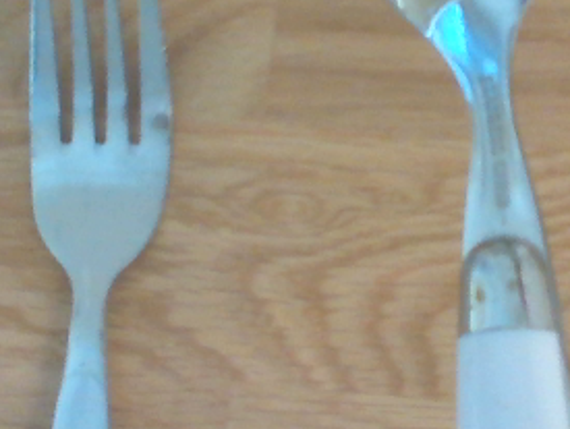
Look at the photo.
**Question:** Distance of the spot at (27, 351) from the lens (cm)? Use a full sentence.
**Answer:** The z-distance from the camera to the spot at (27, 351) is 24.6cm.

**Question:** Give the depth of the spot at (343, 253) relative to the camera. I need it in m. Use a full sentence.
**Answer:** From the lens, the spot at (343, 253) is about 0.247m away.

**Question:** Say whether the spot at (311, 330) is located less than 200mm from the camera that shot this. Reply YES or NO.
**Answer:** NO

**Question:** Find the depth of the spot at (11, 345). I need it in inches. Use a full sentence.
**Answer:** The range from the camera to the spot at (11, 345) is 9.7in.

